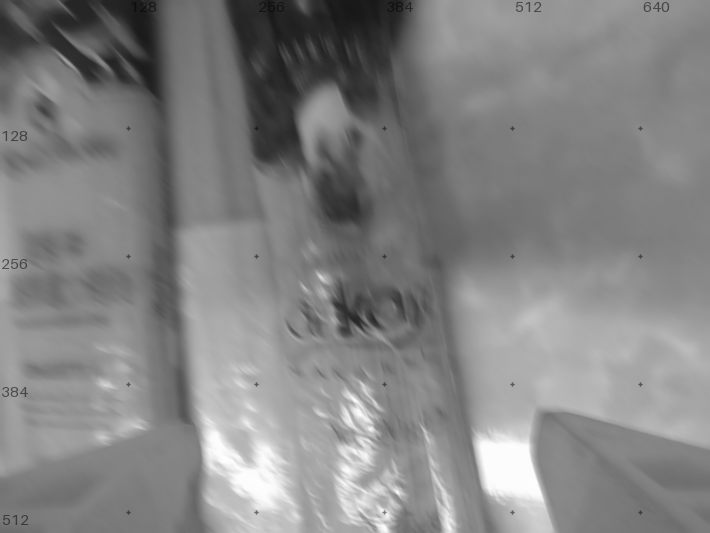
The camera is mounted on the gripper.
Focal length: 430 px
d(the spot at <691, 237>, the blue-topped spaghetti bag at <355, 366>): 13 centimeters.
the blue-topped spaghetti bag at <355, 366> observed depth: 16 centimeters.
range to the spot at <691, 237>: 16 centimeters.
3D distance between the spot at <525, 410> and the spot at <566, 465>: 10 centimeters.
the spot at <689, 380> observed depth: 16 centimeters.
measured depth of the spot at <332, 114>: 16 centimeters.
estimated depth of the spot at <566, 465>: 8 centimeters.
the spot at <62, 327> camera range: 17 centimeters.
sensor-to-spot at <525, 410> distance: 18 centimeters.
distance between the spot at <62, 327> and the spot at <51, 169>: 6 centimeters.
